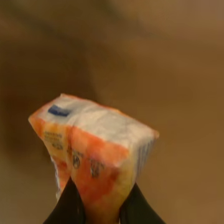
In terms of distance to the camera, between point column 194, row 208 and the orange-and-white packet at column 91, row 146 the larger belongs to point column 194, row 208.
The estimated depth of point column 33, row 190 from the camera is 5.2 inches.
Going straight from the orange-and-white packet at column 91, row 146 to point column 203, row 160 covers 8.0 inches.
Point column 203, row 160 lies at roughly 9.3 inches from the camera.
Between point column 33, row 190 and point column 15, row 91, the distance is 2.7 inches.
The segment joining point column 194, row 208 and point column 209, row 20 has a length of 8.1 inches.
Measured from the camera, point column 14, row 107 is 4.8 inches away.
